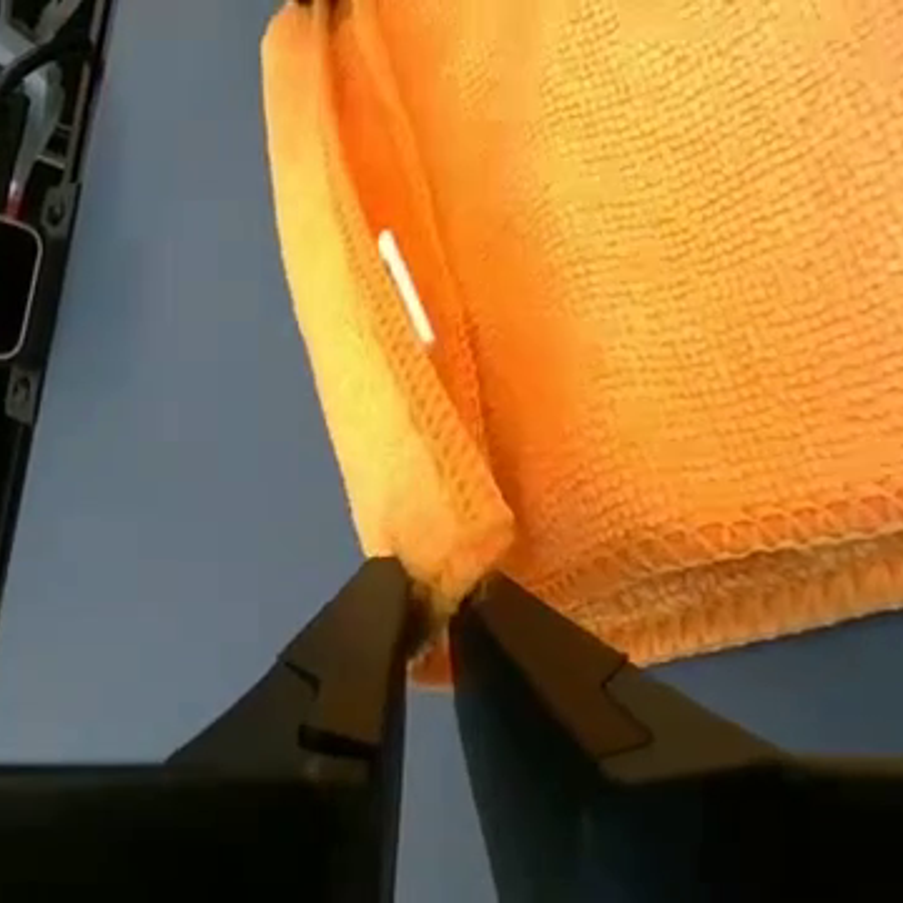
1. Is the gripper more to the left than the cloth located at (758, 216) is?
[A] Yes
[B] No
A
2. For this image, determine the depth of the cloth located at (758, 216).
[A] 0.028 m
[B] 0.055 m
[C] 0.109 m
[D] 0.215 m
C
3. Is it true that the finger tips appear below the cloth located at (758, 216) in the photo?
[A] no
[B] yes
B
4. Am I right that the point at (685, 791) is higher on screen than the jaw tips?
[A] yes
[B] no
B
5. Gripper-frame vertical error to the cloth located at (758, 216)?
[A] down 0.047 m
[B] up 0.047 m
B
